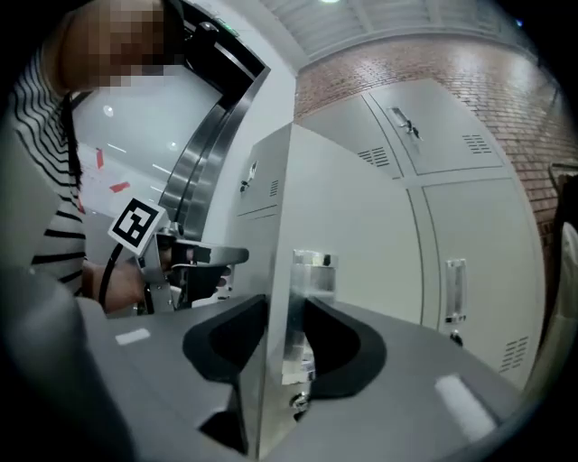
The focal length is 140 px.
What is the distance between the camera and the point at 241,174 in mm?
632

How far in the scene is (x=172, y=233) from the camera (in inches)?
5.45

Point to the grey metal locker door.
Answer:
[361,226]

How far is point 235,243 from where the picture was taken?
0.478m

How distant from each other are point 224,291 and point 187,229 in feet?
0.816

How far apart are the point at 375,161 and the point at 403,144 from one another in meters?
0.087

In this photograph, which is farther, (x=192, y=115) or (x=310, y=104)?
(x=310, y=104)

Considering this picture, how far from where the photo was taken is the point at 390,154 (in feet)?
0.834

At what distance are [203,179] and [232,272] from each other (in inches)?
14.58

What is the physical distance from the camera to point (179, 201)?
1.749 ft

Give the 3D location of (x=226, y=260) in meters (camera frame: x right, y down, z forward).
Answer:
(-0.086, 0.042, 0.173)

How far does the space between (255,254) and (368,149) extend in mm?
432

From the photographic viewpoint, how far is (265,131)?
83.8cm

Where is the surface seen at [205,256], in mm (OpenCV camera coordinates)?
(-108, 35, 157)

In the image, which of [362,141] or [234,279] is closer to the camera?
[362,141]

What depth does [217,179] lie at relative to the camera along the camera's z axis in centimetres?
50.4

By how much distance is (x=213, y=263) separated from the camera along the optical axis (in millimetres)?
161

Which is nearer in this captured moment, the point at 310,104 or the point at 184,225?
the point at 184,225
